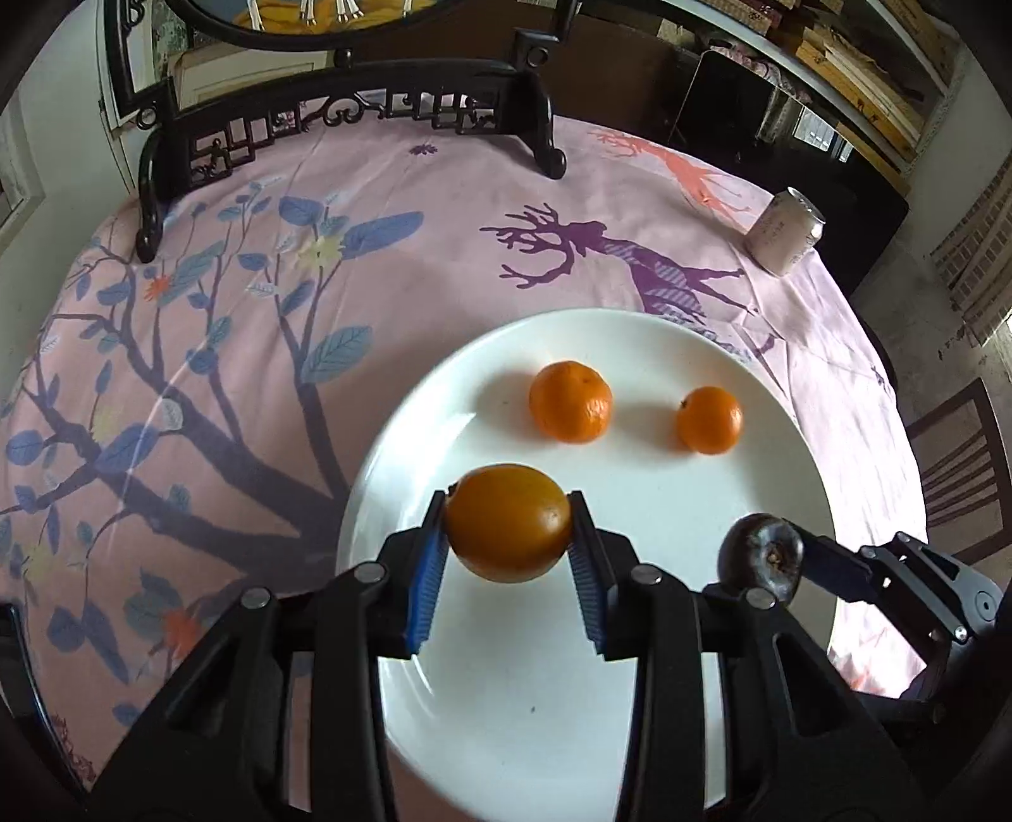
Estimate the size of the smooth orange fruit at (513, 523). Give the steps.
Real size ≈ 3.5 cm
Endpoints: (444, 523), (570, 523)
Apparent size = 570 - 444 = 126 px
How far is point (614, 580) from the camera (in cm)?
7.7
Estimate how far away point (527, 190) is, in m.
0.292
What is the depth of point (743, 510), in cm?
18.3
